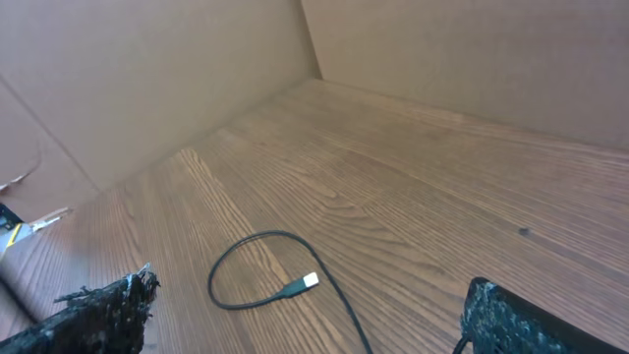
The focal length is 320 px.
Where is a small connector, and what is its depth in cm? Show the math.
Position in the image: (305, 283)
Opposite edges: (278, 296), (316, 277)
Span in pixels = √((316 − 278)² + (296 − 277)²) = 42 px
Actual span ≈ 4.7 cm
Depth = focal length × actual span / span in pixels = 320 × 4.7 / 42 = 35.8 cm
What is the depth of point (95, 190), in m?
0.748
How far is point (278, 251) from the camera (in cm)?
41.0
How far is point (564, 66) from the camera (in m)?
0.370
